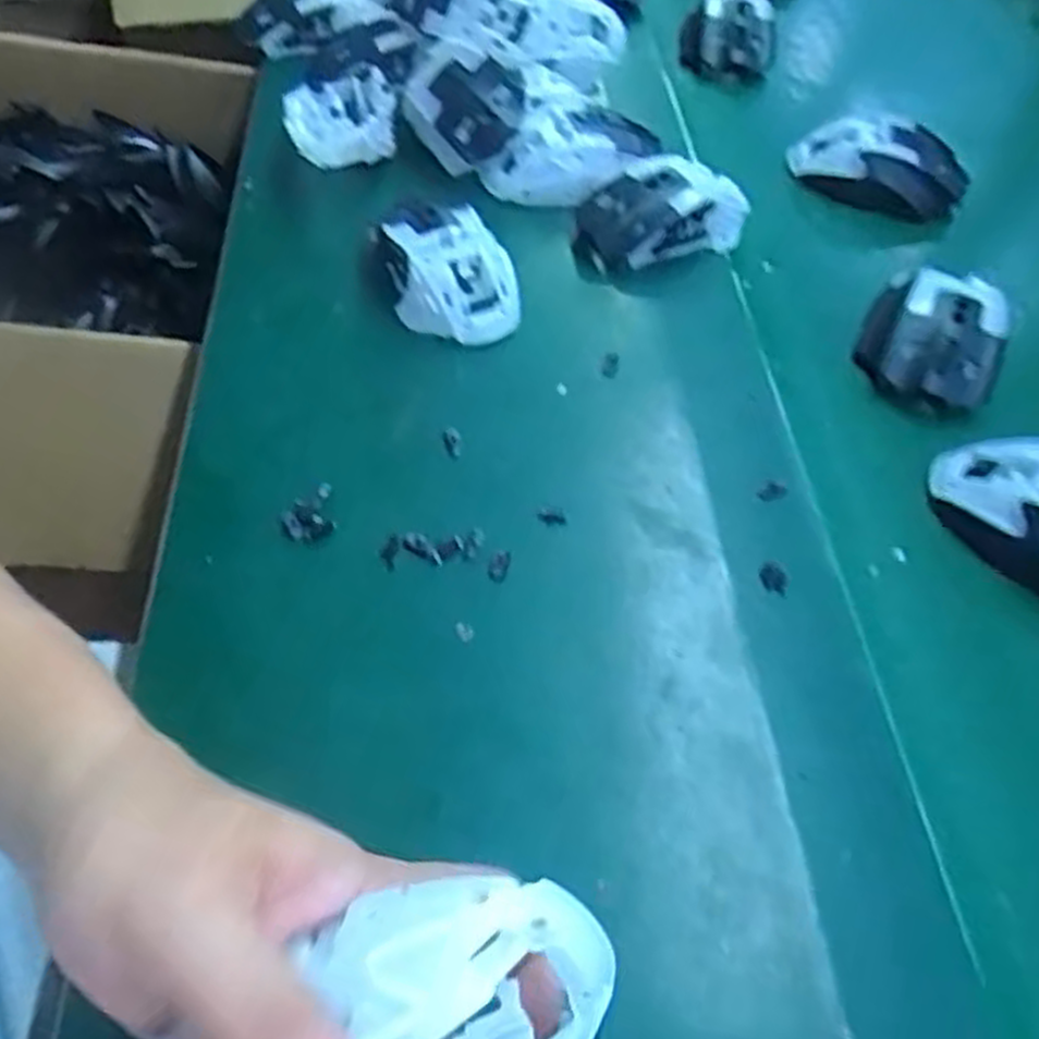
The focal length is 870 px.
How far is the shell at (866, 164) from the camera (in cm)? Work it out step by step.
Edges: (789, 147), (965, 194)
True size ≈ 12.4 cm
Size in pixels = √((965 - 789)² + (194 - 147)²) = 182 px
Depth = focal length · true size / size in pixels = 870 · 12.4 / 182 = 59.3 cm
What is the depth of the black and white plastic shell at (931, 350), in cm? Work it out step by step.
Edges: (973, 275), (925, 414)
True size ≈ 8.0 cm
Size in pixels = √((973 - 925)² + (414 - 275)²) = 147 px
Depth = focal length · true size / size in pixels = 870 · 8.0 / 147 = 47.3 cm
